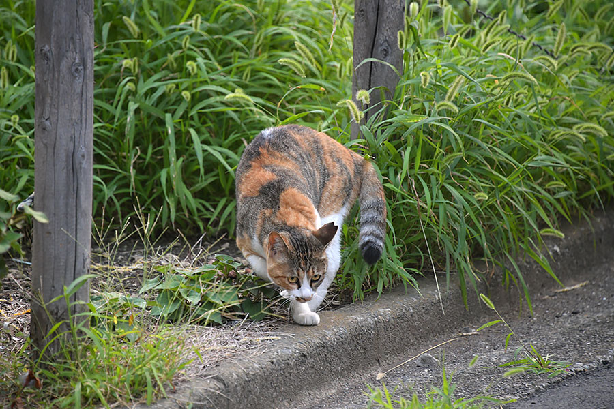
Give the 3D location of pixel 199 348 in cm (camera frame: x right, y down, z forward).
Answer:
(-50, 66, 596)

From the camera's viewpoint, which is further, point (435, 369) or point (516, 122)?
point (516, 122)

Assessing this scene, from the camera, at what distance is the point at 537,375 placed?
6.80m

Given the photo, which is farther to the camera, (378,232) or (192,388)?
(378,232)

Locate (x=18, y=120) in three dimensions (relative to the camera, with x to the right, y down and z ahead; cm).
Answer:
(-191, -56, 856)

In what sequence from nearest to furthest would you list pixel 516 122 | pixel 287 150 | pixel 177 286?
pixel 177 286 → pixel 287 150 → pixel 516 122

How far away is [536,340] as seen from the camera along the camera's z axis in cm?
787

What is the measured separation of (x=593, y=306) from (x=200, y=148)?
298cm

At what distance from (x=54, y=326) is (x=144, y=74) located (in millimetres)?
4943

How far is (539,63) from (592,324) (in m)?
2.32

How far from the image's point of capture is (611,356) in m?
7.23

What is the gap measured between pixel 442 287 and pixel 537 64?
286 cm

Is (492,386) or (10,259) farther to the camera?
(10,259)

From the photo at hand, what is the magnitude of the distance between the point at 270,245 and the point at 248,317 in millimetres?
526

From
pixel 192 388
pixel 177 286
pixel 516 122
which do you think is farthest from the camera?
pixel 516 122

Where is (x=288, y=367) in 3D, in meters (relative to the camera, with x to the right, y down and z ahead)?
(-0.09, 0.78, 6.17)

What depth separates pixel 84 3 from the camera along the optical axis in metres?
5.15

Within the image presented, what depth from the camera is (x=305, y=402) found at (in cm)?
636

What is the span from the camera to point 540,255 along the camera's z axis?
8.73 metres

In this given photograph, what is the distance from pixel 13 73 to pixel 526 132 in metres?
3.84

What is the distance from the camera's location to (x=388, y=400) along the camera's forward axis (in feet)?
18.4

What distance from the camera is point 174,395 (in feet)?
17.5

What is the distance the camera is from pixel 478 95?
344 inches
